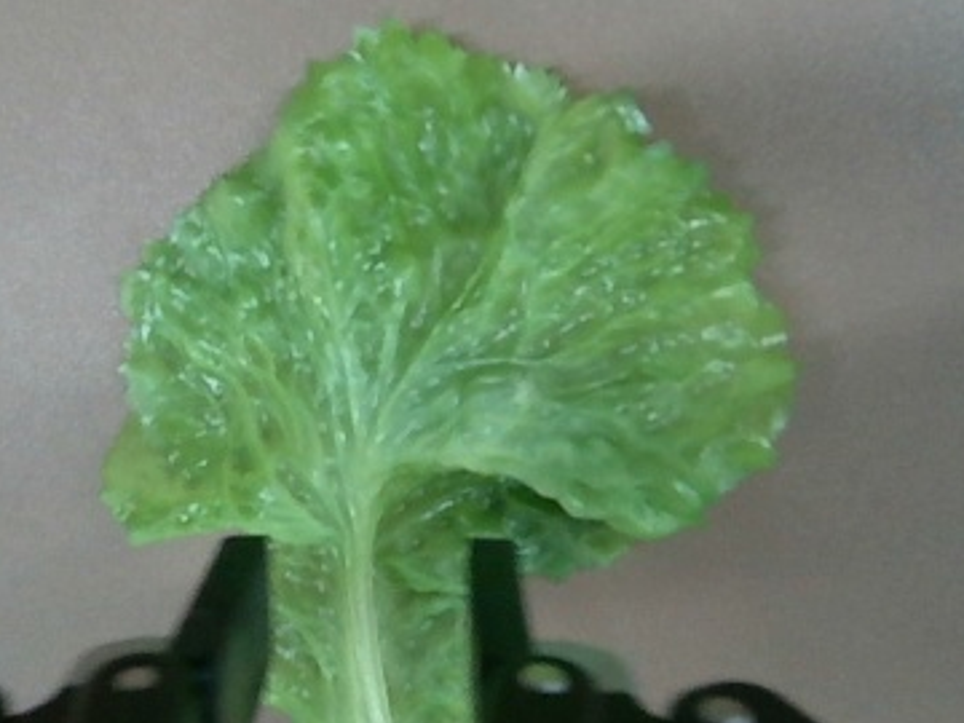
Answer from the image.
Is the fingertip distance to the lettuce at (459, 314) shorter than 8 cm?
Yep
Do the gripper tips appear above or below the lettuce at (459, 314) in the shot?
Below
